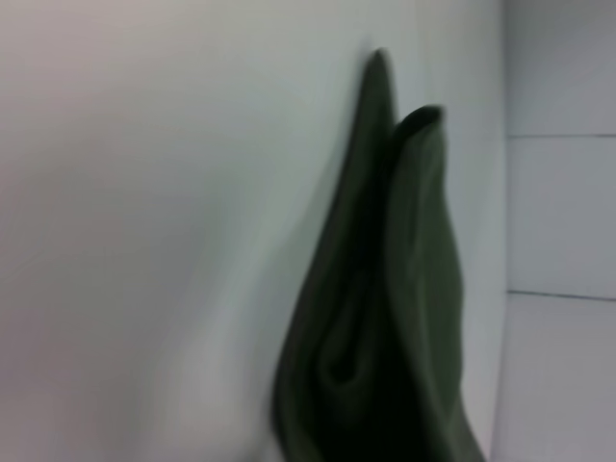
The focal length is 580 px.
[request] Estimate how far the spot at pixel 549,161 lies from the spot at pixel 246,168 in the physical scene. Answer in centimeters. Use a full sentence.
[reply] The spot at pixel 246,168 and the spot at pixel 549,161 sit about 100.5 centimeters from each other.
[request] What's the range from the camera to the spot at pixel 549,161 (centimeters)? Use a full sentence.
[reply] The z-distance from the camera to the spot at pixel 549,161 is 105.7 centimeters.
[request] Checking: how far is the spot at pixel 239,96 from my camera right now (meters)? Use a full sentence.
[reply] The distance between the lens and the spot at pixel 239,96 is 0.165 meters.
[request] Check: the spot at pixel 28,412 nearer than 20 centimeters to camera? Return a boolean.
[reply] true
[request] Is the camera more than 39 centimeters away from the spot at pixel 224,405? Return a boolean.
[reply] false
